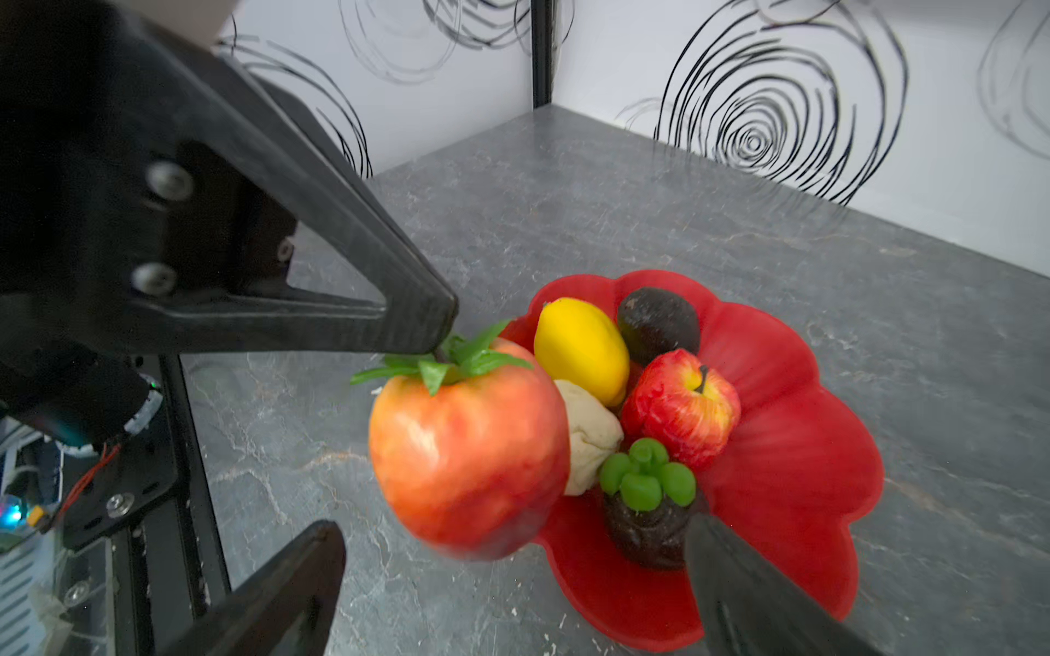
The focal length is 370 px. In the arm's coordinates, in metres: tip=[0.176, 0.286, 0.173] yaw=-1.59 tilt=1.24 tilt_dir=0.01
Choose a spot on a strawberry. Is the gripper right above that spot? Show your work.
Strawberry: pixel (465, 449)
Going straight down, the gripper lands at: (508, 535)
Offset right in the image ≈ -0.009 m
Offset up in the image ≈ 0.012 m
Image right, in the arm's axes = (cos(yaw), sin(yaw)) = (cos(-1.59), sin(-1.59)) = (-0.019, -1.000)
Image up, in the arm's axes = (-sin(yaw), cos(yaw)) = (1.000, -0.019)
Move = offset right × image right + offset up × image up = -0.009 × (-0.019, -1.000) + 0.012 × (1.000, -0.019) = (0.012, 0.009) m
New position = tip + move = (0.176, 0.286) + (0.012, 0.009) = (0.188, 0.295) m
Distance to move = √(0.012² + 0.009²) = 0.015 m
Lined up (within 0.02 m)? 0.015 < 0.02, so yes
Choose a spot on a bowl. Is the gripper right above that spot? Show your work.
Bowl: pixel (796, 454)
Going straight down, the gripper lands at: (508, 535)
Offset right in the image ≈ 0.182 m
Offset up in the image ≈ 0.083 m
Image right, in the arm's axes = (cos(yaw), sin(yaw)) = (cos(-1.59), sin(-1.59)) = (-0.019, -1.000)
Image up, in the arm's axes = (-sin(yaw), cos(yaw)) = (1.000, -0.019)
Move = offset right × image right + offset up × image up = 0.182 × (-0.019, -1.000) + 0.083 × (1.000, -0.019) = (0.080, -0.184) m
New position = tip + move = (0.176, 0.286) + (0.080, -0.184) = (0.256, 0.102) m
Distance to move = √(0.080² + (-0.184)²) = 0.201 m
Lined up (within 0.02 m)? 0.201 ≥ 0.02, so no
